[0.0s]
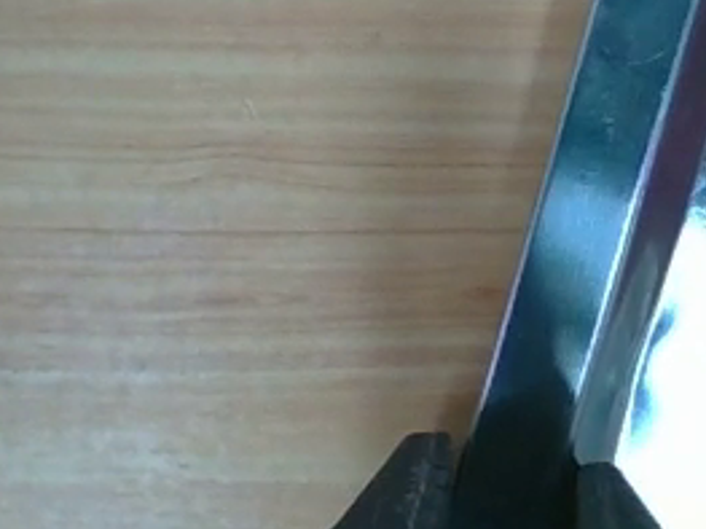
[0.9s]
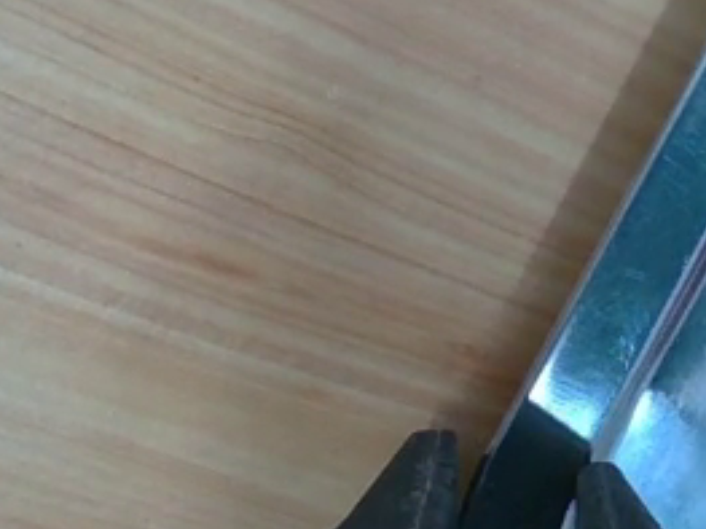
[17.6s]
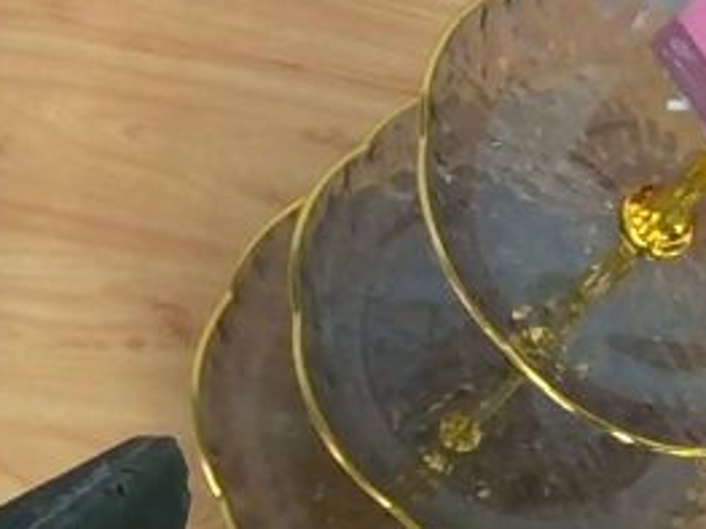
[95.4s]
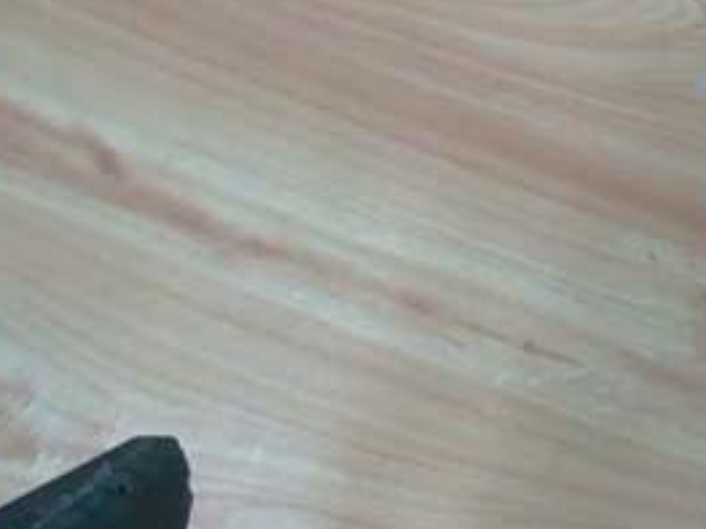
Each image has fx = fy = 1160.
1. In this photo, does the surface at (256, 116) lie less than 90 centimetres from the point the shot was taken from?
Yes.
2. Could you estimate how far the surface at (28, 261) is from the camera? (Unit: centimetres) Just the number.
38.6
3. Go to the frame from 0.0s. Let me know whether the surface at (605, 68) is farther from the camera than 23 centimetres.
No.
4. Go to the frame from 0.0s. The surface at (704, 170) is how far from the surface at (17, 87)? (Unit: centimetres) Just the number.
8.4
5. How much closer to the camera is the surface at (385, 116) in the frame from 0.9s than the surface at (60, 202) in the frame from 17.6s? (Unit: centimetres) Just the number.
40.8
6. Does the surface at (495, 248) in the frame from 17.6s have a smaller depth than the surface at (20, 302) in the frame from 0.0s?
No.
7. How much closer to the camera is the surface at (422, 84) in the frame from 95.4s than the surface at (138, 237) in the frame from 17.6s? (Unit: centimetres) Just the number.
15.9
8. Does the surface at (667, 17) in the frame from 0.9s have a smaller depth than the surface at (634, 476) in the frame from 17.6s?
Yes.
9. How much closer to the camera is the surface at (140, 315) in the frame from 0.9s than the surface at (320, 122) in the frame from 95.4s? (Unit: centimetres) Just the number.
25.0
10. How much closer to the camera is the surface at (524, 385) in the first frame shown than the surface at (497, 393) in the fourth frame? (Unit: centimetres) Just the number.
23.0
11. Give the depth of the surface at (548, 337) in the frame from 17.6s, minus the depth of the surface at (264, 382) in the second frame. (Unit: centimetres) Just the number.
14.8
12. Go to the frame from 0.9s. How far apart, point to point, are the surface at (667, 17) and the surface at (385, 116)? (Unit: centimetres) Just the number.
3.8
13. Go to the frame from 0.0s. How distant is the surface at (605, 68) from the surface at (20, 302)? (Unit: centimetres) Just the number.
7.7
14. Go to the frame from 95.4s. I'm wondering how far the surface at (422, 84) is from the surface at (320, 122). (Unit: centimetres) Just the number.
3.6
